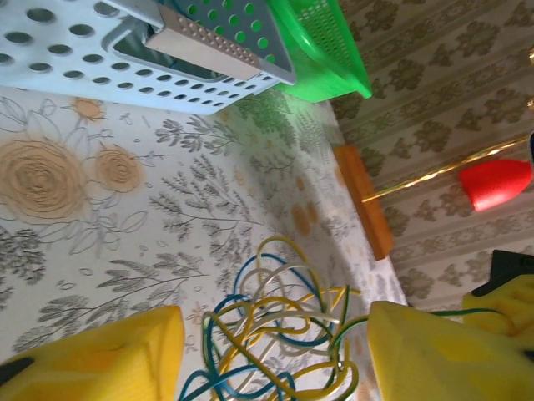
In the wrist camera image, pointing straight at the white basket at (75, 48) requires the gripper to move up.
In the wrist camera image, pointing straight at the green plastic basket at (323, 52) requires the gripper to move up.
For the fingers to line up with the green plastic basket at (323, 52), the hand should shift 1.8 inches right.
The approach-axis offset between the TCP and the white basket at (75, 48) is 3.1 inches.
